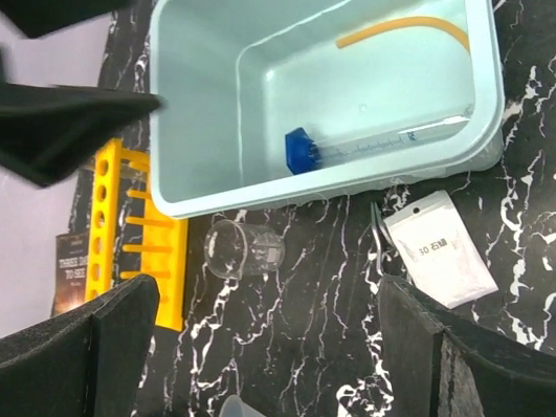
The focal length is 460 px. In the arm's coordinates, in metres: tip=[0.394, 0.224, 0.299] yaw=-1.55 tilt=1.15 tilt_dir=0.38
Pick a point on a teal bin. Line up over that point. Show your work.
Teal bin: at (394, 97)
Going straight down, the gripper lands at: (485, 291)
Error right in the image ≈ -0.066 m
Error up in the image ≈ 0.182 m
Image right, in the arm's axes = (cos(yaw), sin(yaw)) = (cos(-1.55), sin(-1.55)) = (0.021, -1.000)
Image up, in the arm's axes = (-sin(yaw), cos(yaw)) = (1.000, 0.021)
Move = error right × image right + error up × image up = -0.066 × (0.021, -1.000) + 0.182 × (1.000, 0.021) = (0.181, 0.070) m
Target = tip + move = (0.394, 0.224) + (0.181, 0.070) = (0.575, 0.294) m
Length of the move = √(0.181² + 0.070²) = 0.194 m
Already lined up (within 0.02 m)? 0.194 ≥ 0.02, so no
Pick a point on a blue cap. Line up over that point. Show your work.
Blue cap: at (302, 152)
Going straight down, the gripper lands at: (485, 291)
Error right in the image ≈ -0.147 m
Error up in the image ≈ 0.136 m
Image right, in the arm's axes = (cos(yaw), sin(yaw)) = (cos(-1.55), sin(-1.55)) = (0.021, -1.000)
Image up, in the arm's axes = (-sin(yaw), cos(yaw)) = (1.000, 0.021)
Move = error right × image right + error up × image up = -0.147 × (0.021, -1.000) + 0.136 × (1.000, 0.021) = (0.133, 0.150) m
Target = tip + move = (0.394, 0.224) + (0.133, 0.150) = (0.527, 0.374) m
Length of the move = √(0.133² + 0.150²) = 0.200 m
Already lined up (within 0.02 m)? 0.200 ≥ 0.02, so no
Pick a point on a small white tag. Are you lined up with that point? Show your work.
Small white tag: at (427, 231)
Going straight down, the gripper lands at: (485, 291)
Error right in the image ≈ -0.041 m
Error up in the image ≈ 0.052 m
Image right, in the arm's axes = (cos(yaw), sin(yaw)) = (cos(-1.55), sin(-1.55)) = (0.021, -1.000)
Image up, in the arm's axes = (-sin(yaw), cos(yaw)) = (1.000, 0.021)
Move = error right × image right + error up × image up = -0.041 × (0.021, -1.000) + 0.052 × (1.000, 0.021) = (0.051, 0.042) m
Target = tip + move = (0.394, 0.224) + (0.051, 0.042) = (0.445, 0.266) m
Length of the move = √(0.051² + 0.042²) = 0.066 m
Lined up (within 0.02 m)? 0.066 ≥ 0.02, so no
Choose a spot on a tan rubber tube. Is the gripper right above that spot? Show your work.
Tan rubber tube: at (434, 22)
Going straight down, the gripper lands at: (485, 291)
Error right in the image ≈ -0.023 m
Error up in the image ≈ 0.241 m
Image right, in the arm's axes = (cos(yaw), sin(yaw)) = (cos(-1.55), sin(-1.55)) = (0.021, -1.000)
Image up, in the arm's axes = (-sin(yaw), cos(yaw)) = (1.000, 0.021)
Move = error right × image right + error up × image up = -0.023 × (0.021, -1.000) + 0.241 × (1.000, 0.021) = (0.241, 0.028) m
Target = tip + move = (0.394, 0.224) + (0.241, 0.028) = (0.635, 0.252) m
Length of the move = √(0.241² + 0.028²) = 0.243 m
Lined up (within 0.02 m)? 0.243 ≥ 0.02, so no
